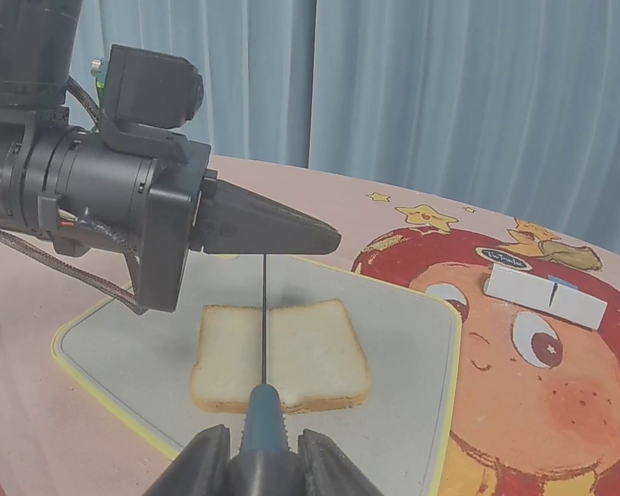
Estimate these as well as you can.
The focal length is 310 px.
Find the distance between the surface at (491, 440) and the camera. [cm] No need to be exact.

14 centimetres

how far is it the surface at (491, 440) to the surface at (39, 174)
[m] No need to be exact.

0.26 metres

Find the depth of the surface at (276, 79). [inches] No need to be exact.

39 inches

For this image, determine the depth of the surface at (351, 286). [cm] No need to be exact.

26 centimetres

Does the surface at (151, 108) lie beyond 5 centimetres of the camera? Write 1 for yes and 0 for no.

1

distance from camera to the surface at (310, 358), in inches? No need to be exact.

7 inches

